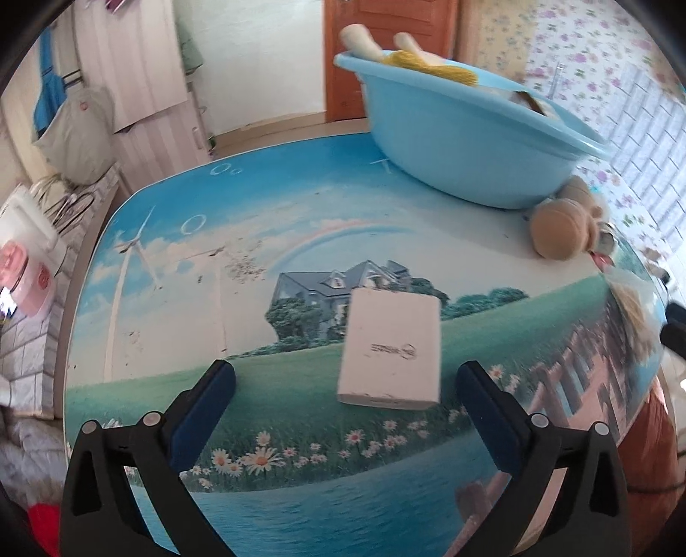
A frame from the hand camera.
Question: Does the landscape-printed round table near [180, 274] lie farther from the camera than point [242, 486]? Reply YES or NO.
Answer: YES

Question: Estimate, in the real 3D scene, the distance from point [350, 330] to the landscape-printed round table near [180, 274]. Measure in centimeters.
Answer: 12.0 cm

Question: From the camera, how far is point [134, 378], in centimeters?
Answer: 10.7 cm

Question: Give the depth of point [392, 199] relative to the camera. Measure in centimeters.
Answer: 18.4 cm

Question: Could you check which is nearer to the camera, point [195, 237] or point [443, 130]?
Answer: point [443, 130]

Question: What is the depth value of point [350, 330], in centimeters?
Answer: 10.1 cm

